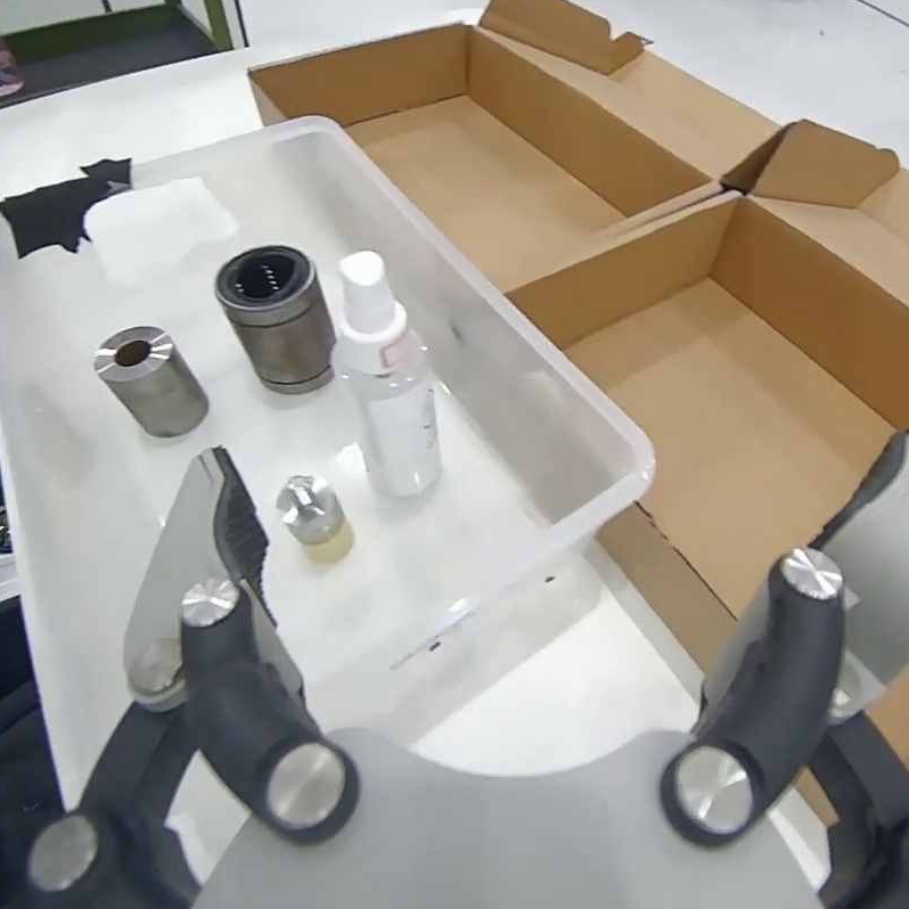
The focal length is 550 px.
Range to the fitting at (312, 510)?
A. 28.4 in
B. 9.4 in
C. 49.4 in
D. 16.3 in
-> B.
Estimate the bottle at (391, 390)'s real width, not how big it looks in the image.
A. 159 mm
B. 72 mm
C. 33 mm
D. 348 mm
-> C.
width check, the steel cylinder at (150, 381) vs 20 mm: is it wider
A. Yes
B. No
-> A.
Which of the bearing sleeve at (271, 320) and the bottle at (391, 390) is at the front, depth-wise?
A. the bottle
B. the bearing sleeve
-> A.
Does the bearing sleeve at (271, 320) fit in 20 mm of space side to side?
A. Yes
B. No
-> B.
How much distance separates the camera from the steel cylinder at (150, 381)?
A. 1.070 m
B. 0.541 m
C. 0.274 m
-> C.
